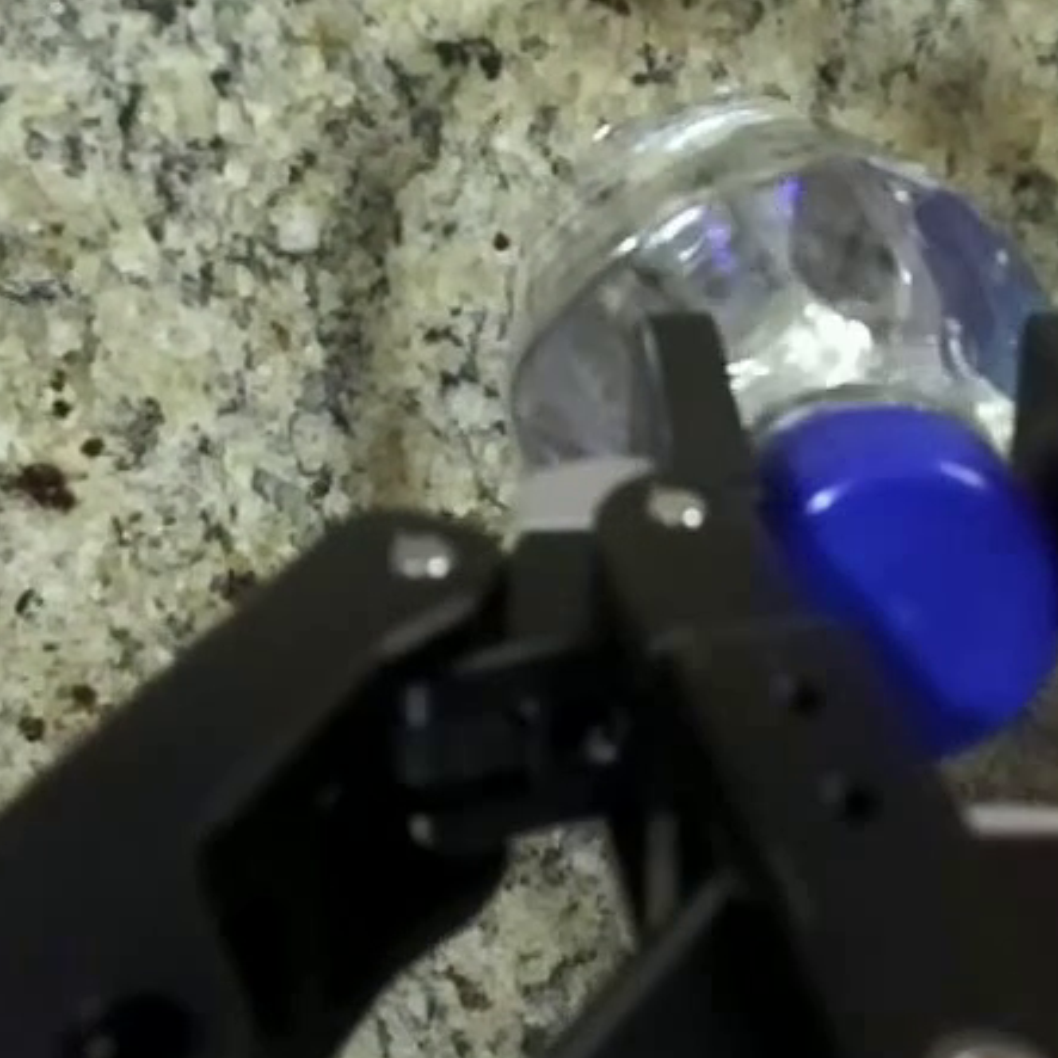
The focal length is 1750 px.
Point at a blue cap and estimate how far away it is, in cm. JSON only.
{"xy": [903, 526], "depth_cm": 14.8}
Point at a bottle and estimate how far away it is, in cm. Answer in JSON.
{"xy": [743, 216], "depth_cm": 19.8}
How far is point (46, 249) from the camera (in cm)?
32.2
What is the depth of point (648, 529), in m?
0.124
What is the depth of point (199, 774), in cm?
9.7
